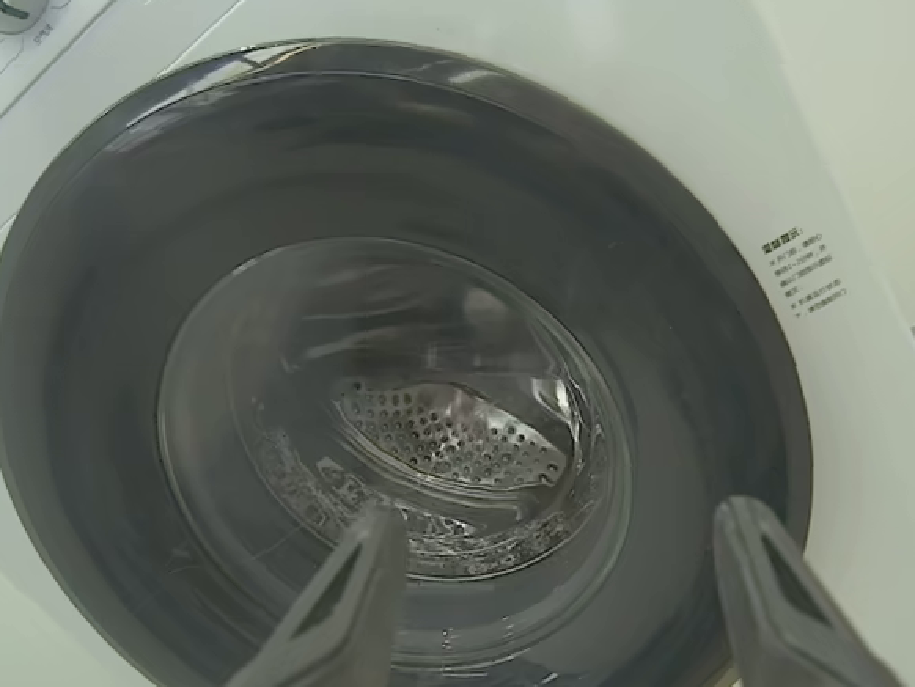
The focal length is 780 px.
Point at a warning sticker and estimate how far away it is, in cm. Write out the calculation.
Position in the image: (801, 258)
Opposite edges: (787, 231), (820, 311)
Size in pixels = sqrt((820 - 787)^2 + (311 - 231)^2) = 87 px
Actual size ≈ 4.5 cm
Depth = focal length * actual size / size in pixels = 780 * 4.5 / 87 = 40.3 cm
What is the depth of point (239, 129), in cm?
35.7
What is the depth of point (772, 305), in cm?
36.5
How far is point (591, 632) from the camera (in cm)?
49.4
